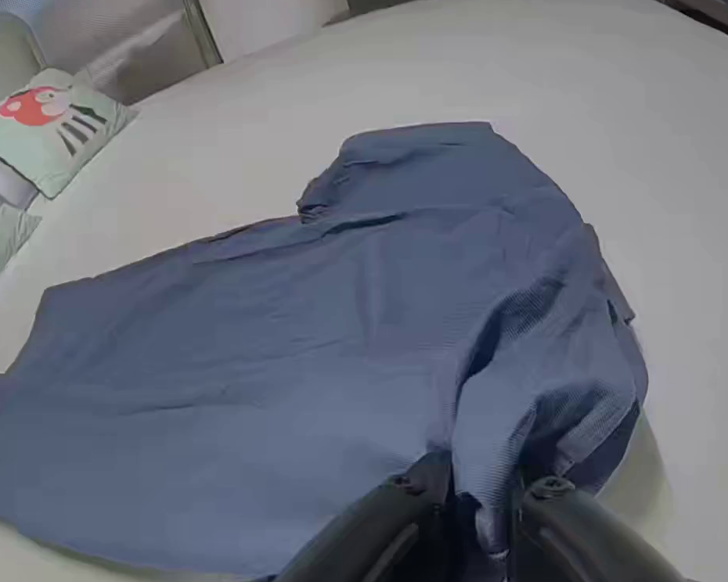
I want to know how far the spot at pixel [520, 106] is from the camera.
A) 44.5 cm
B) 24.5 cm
A
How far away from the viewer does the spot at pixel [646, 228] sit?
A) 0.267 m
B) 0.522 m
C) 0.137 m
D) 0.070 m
A
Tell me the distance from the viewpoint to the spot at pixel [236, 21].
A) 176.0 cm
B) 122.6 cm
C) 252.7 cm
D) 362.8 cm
C
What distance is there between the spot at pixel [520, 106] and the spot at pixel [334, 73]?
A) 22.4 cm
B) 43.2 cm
B
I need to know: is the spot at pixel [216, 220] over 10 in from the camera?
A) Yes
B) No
A
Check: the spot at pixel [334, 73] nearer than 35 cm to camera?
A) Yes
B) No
B
